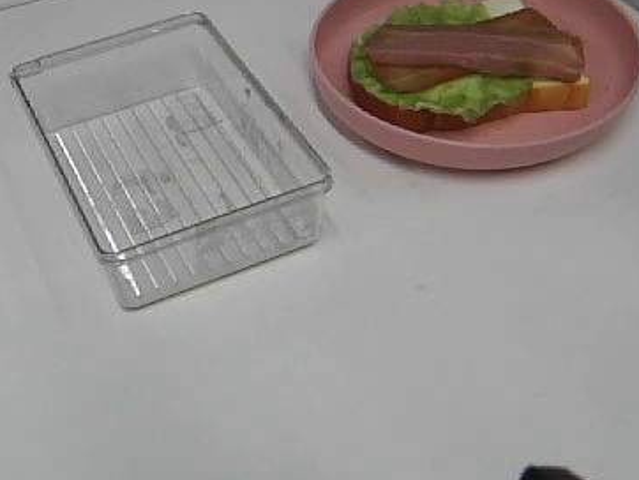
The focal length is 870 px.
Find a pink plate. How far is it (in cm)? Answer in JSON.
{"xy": [542, 136], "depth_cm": 54.0}
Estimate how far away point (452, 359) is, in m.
0.442
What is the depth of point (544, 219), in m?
0.502
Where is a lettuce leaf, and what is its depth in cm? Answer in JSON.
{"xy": [472, 96], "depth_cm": 53.5}
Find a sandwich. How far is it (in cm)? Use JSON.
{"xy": [452, 62], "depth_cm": 54.9}
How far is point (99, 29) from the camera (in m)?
0.664
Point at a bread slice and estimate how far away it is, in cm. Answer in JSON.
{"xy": [549, 96], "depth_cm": 54.8}
